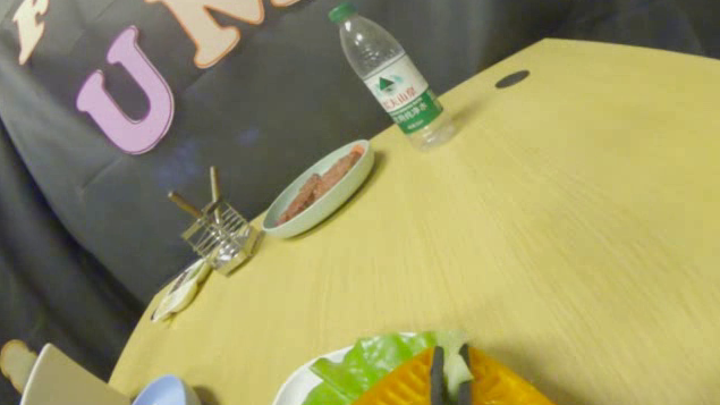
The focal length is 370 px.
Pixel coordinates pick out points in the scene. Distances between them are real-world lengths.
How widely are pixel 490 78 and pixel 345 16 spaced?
319 millimetres

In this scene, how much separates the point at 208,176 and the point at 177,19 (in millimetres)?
457

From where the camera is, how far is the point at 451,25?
688mm

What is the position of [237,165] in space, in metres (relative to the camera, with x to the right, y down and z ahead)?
(-0.306, -0.103, 0.882)

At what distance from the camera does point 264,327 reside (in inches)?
14.38

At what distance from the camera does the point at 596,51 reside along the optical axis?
16.49 inches

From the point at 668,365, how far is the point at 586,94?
0.34 meters

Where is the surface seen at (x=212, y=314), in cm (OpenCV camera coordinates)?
(-22.8, 18.3, 50.1)

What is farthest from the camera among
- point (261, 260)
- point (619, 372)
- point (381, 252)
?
point (261, 260)

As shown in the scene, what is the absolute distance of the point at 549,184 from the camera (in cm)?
24.8

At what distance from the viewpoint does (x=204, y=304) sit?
1.837 feet

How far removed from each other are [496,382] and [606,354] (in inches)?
2.39

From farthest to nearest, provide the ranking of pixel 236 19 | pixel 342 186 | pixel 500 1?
pixel 236 19, pixel 500 1, pixel 342 186

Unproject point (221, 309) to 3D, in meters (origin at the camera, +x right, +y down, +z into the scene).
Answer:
(-0.208, 0.170, 0.495)

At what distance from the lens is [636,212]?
16.8 centimetres

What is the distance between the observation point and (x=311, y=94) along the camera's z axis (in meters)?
0.80

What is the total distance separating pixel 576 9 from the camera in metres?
0.62

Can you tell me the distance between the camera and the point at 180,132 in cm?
84.7

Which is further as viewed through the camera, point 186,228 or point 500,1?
point 186,228

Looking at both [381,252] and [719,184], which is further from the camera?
[381,252]

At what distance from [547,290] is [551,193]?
9.8 cm

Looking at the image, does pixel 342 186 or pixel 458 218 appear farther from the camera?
pixel 342 186

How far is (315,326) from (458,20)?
71.1cm
